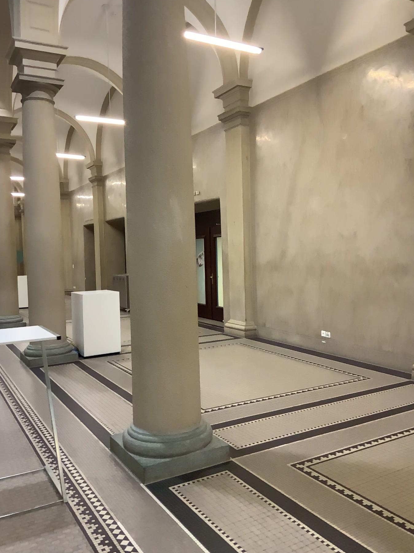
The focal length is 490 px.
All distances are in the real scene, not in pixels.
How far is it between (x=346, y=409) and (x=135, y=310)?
2477 mm

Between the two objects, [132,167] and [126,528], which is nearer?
[126,528]

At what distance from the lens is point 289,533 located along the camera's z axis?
278 centimetres

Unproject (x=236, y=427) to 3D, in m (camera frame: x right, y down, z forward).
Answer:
(0.26, 1.34, 4.39)

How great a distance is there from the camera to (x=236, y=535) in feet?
9.05

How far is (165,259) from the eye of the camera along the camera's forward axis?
3.65 m

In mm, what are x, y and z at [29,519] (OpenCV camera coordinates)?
(-1081, 1478, 3017)

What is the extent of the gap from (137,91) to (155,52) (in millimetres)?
329

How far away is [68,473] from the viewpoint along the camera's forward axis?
3398mm

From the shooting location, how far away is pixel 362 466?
359 centimetres

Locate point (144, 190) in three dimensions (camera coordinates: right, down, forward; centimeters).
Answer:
(-46, -63, 360)

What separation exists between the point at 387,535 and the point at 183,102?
3.13 m

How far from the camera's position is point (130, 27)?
3523 millimetres

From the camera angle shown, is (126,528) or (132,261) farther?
(132,261)

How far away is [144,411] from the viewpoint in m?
3.72

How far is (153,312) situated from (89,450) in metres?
1.33

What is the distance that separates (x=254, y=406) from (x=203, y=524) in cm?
212

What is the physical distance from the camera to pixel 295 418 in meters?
4.62

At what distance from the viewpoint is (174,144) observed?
11.9ft

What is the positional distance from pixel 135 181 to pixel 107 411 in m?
2.41
